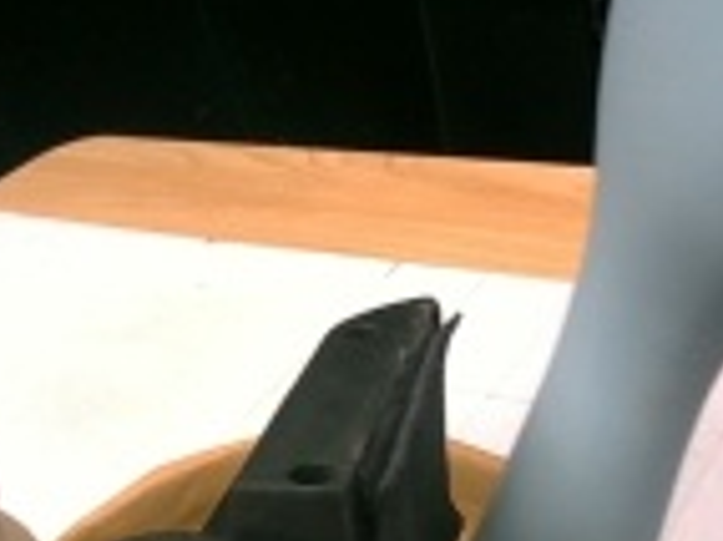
Is the spot at (189, 2) or is the spot at (604, 386) the farther one from the camera? Tell me briefly. The spot at (189, 2), by depth.
How much more distant than the spot at (639, 401) is the spot at (437, 199)? Measure in cm. Tell me briefly. Just about 32.0 centimeters.
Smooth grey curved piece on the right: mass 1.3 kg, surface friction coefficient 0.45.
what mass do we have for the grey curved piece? The grey curved piece is listed at 1.3 kg.
Does the spot at (583, 300) or the spot at (22, 128) sit farther from the camera? Tell me briefly. The spot at (22, 128), I'd say.
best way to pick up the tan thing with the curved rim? Pinch it gently by the rim and keep it level as you lift.
From where this photo was taken, how far away is the spot at (341, 285)? Measure in cm. Tell me briefly. Looks like 33.4 centimeters.
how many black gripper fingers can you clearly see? There is one black finger in clear view.
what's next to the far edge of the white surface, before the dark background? a wood-coloured strip
